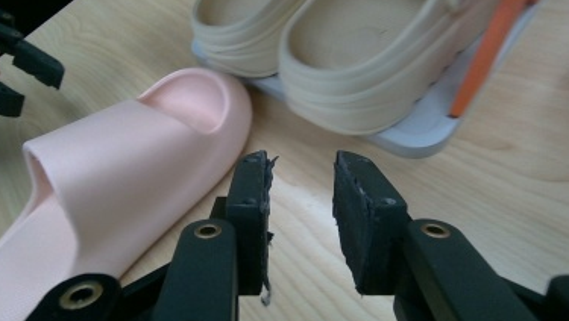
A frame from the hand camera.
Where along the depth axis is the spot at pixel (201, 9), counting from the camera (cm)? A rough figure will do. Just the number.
25
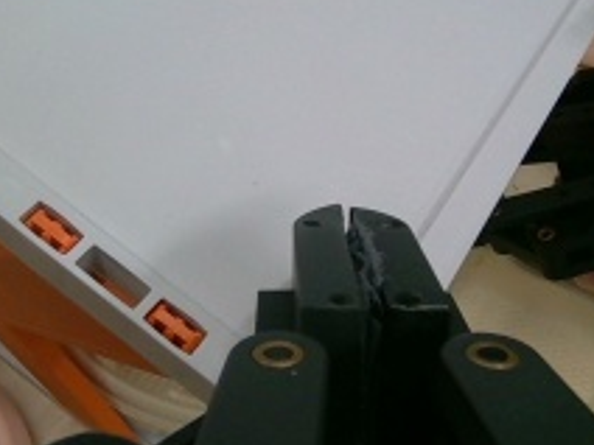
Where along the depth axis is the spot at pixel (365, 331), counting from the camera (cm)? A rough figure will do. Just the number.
8
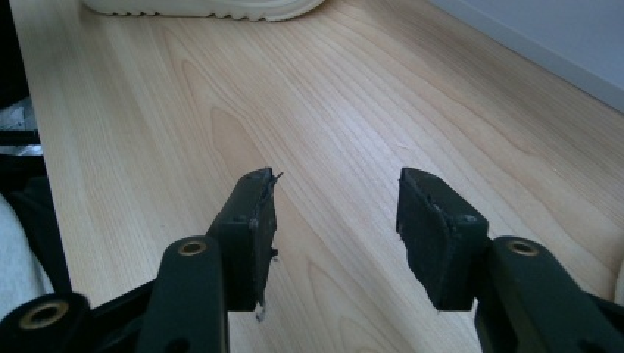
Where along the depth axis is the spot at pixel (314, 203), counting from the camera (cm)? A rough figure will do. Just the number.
18
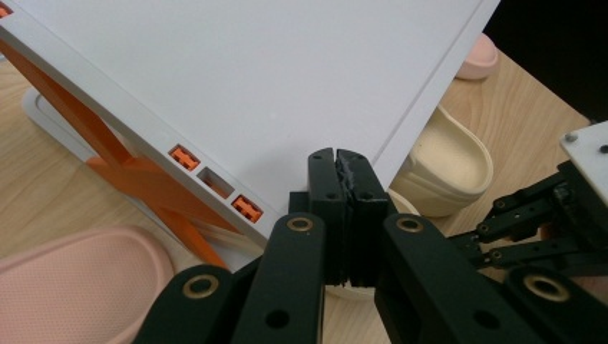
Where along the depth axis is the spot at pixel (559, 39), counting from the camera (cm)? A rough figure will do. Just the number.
57
